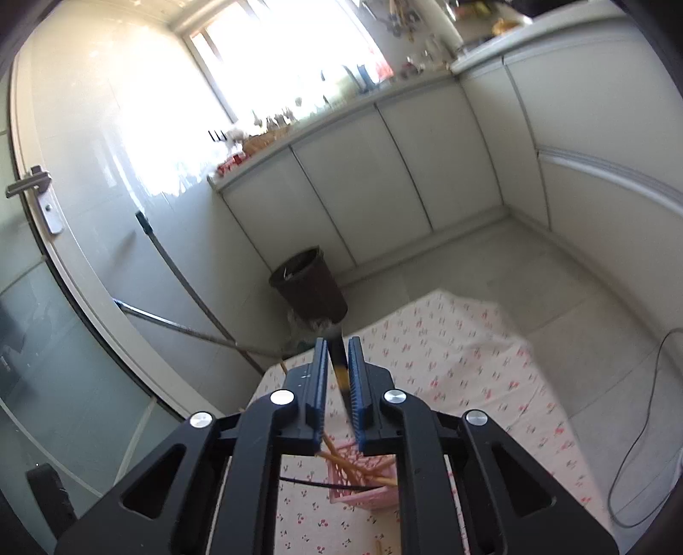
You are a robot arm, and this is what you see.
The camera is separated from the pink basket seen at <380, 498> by 21.9 centimetres.
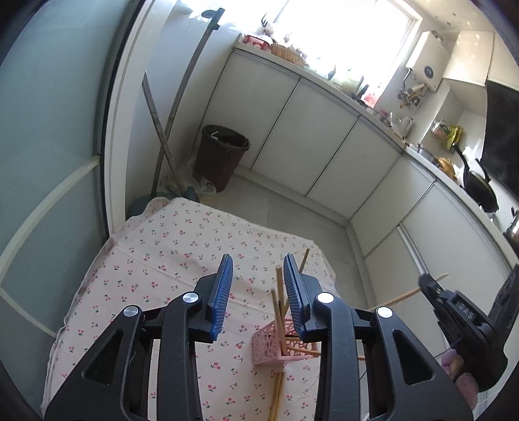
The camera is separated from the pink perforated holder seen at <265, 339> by 29.2 centimetres.
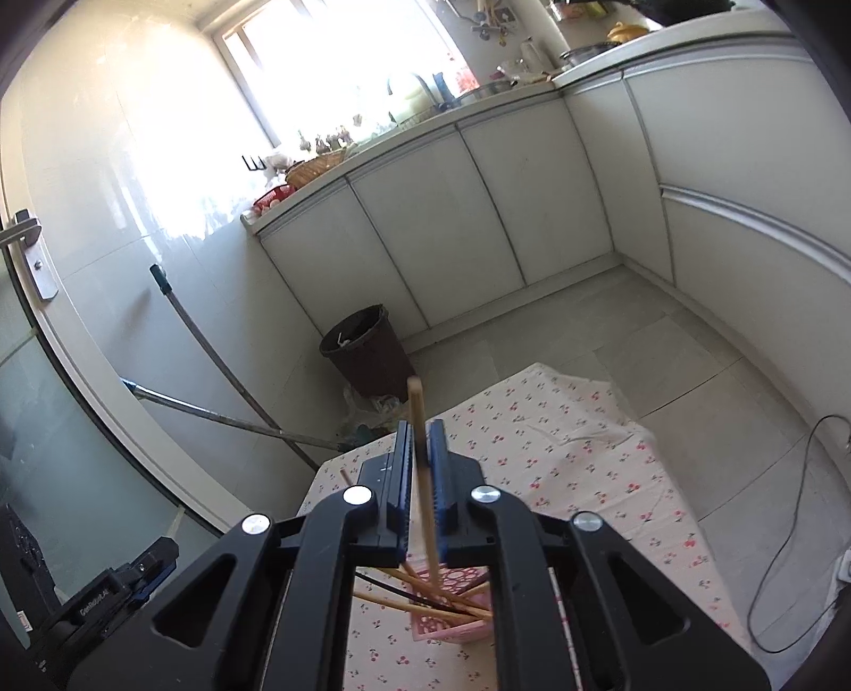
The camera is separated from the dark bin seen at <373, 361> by 101.5 centimetres.
